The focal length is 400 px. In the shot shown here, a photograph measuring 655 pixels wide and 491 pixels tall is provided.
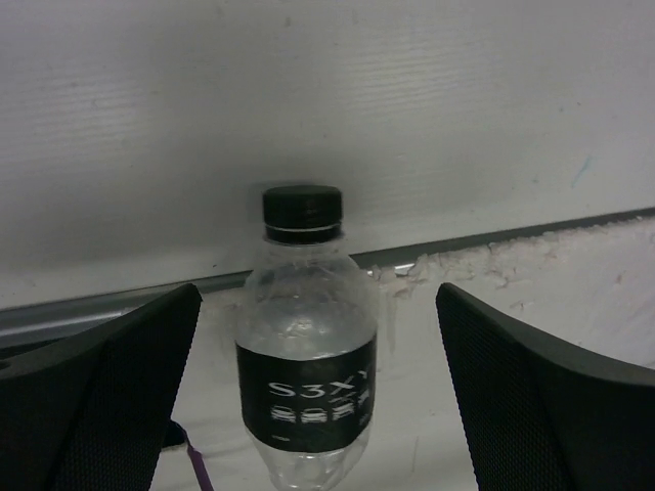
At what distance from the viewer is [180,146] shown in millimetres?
162

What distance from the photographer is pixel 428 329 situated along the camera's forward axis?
252 millimetres

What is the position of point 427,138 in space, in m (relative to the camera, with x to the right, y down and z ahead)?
(0.043, -0.051, 0.183)

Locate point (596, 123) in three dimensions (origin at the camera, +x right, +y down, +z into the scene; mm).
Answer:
(131, -63, 197)

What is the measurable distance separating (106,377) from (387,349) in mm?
189

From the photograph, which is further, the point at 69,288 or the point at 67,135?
the point at 69,288

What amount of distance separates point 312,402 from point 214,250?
0.279 feet

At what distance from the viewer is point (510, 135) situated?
190 millimetres

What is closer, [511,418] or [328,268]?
[511,418]

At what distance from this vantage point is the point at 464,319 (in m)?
0.117

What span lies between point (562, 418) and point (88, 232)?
0.605 feet

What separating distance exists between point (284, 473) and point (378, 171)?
5.49 inches

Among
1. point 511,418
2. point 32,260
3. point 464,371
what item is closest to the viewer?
point 511,418

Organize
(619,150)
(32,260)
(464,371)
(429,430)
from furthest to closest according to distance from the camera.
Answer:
(429,430) → (619,150) → (32,260) → (464,371)

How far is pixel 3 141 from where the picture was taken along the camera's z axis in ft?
0.485

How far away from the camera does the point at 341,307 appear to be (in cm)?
15.9

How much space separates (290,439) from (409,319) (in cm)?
11.1

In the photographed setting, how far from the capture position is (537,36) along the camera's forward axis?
0.167 metres

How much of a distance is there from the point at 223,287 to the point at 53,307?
80 millimetres

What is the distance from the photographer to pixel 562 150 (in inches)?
7.94

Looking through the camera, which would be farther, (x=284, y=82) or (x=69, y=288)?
(x=69, y=288)

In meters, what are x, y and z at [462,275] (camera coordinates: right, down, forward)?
(0.074, 0.016, 0.232)

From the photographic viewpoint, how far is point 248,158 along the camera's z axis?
0.559 ft
